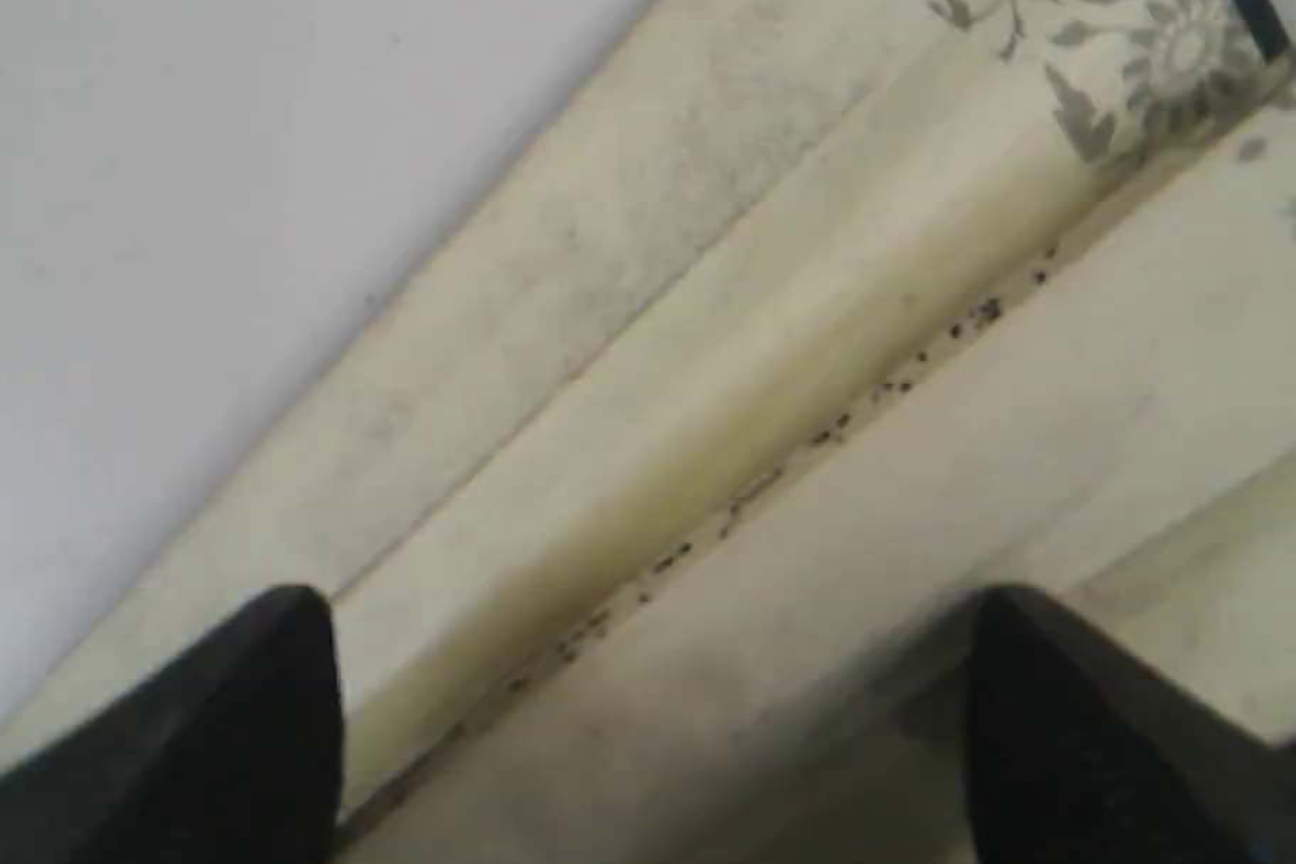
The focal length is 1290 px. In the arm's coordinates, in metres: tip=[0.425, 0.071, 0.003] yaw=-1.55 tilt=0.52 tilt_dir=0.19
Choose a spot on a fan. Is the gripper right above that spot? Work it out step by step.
Fan: pixel (806, 354)
Going straight down, the gripper lands at: (650, 681)
Error right in the picture ≈ 0.016 m
Error up in the picture ≈ 0.034 m
Picture right, in the arm's axes = (cos(yaw), sin(yaw)) = (cos(-1.55), sin(-1.55)) = (0.021, -1.000)
Picture up, in the arm's axes = (-sin(yaw), cos(yaw)) = (1.000, 0.021)
Move = error right × picture right + error up × picture up = 0.016 × (0.021, -1.000) + 0.034 × (1.000, 0.021) = (0.034, -0.015) m
Target = tip + move = (0.425, 0.071) + (0.034, -0.015) = (0.459, 0.056) m
Length of the move = √(0.034² + (-0.015)²) = 0.037 m
Lined up (within 0.02 m)? 0.037 ≥ 0.02, so no
